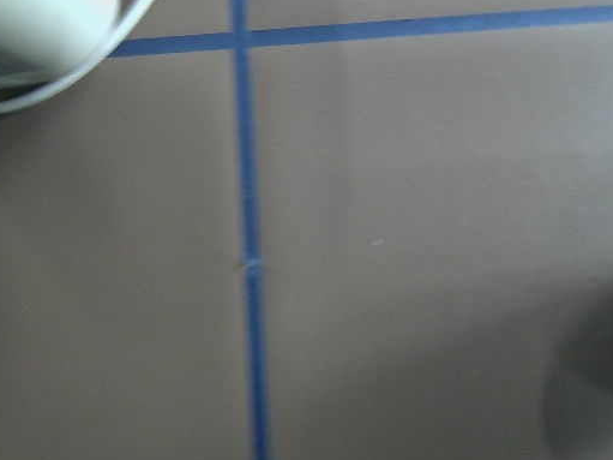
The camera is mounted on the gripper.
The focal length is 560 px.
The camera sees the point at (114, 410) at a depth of 14 in.
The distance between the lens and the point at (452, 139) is 13 in.
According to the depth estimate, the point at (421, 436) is 14 in from the camera.
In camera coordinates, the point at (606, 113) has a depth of 13 in.
